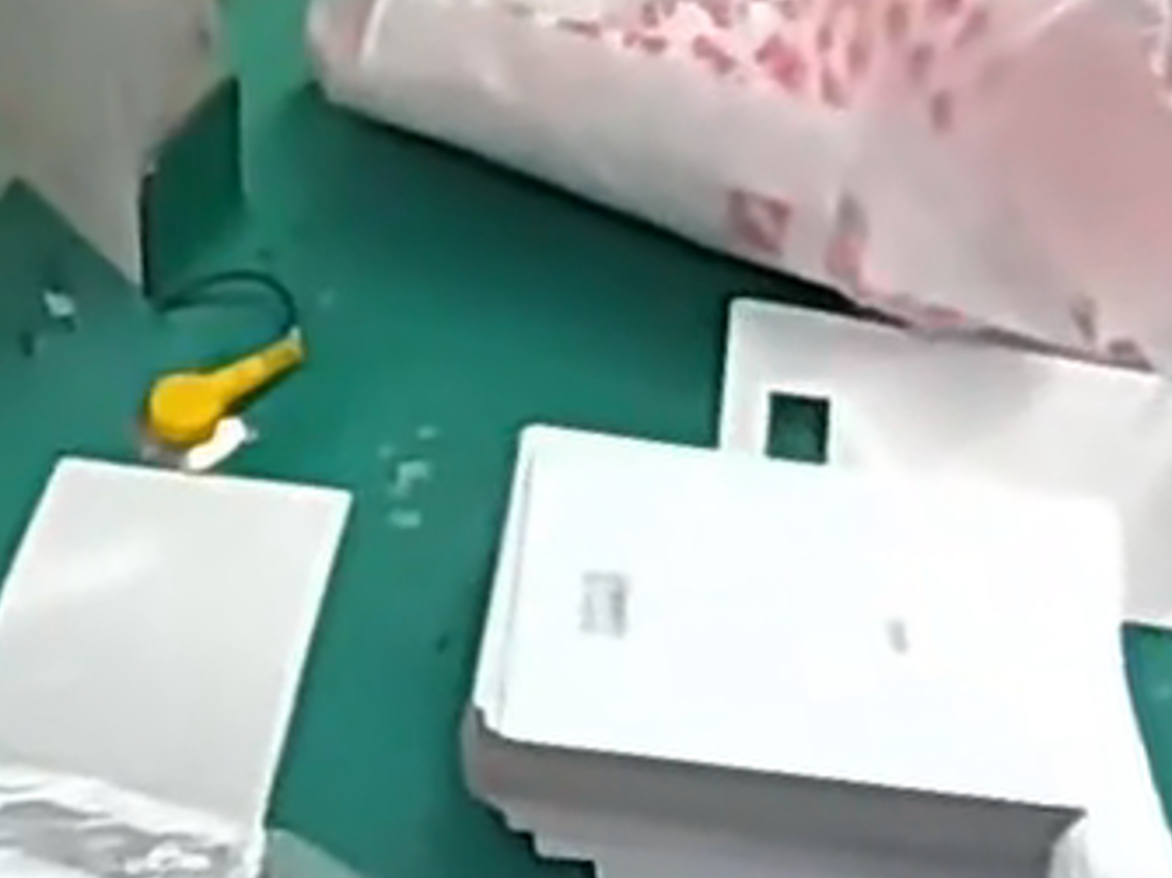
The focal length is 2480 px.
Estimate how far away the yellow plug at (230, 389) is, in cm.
54.9
